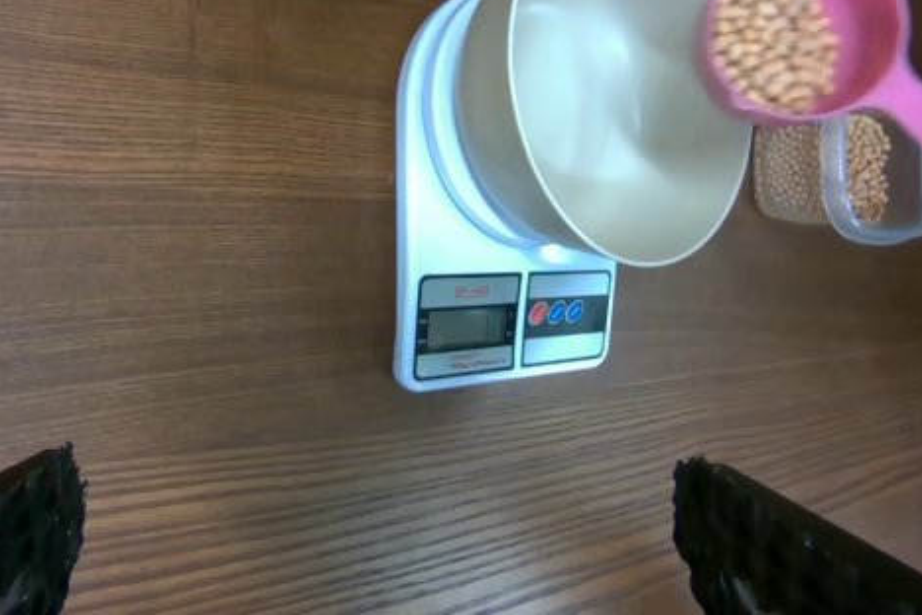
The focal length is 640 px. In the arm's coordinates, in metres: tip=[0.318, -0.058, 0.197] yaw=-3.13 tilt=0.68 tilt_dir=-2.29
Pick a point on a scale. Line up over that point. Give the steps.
Scale: at (503, 296)
Spot straight below the gripper: (162, 349)
Error right in the image ≈ 0.175 m
Error up in the image ≈ 0.024 m
Image right, in the arm's axes = (cos(yaw), sin(yaw)) = (cos(-3.13), sin(-3.13)) = (-1.000, -0.012)
Image up, in the arm's axes = (-sin(yaw), cos(yaw)) = (0.012, -1.000)
Move = error right × image right + error up × image up = 0.175 × (-1.000, -0.012) + 0.024 × (0.012, -1.000) = (-0.175, -0.026) m
Goal = tip + move = (0.318, -0.058) + (-0.175, -0.026) = (0.143, -0.084) m
Length of the move = √((-0.175)² + (-0.026)²) = 0.177 m
Lined up before the move (within 0.02 m)? 0.177 ≥ 0.02, so no
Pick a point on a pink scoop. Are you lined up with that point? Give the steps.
Pink scoop: at (879, 83)
Spot straight below the gripper: (162, 349)
Error right in the image ≈ 0.226 m
Error up in the image ≈ 0.106 m
Image right, in the arm's axes = (cos(yaw), sin(yaw)) = (cos(-3.13), sin(-3.13)) = (-1.000, -0.012)
Image up, in the arm's axes = (-sin(yaw), cos(yaw)) = (0.012, -1.000)
Move = error right × image right + error up × image up = 0.226 × (-1.000, -0.012) + 0.106 × (0.012, -1.000) = (-0.225, -0.109) m
Goal = tip + move = (0.318, -0.058) + (-0.225, -0.109) = (0.093, -0.167) m
Length of the move = √((-0.225)² + (-0.109)²) = 0.250 m
Lined up (within 0.02 m)? 0.250 ≥ 0.02, so no
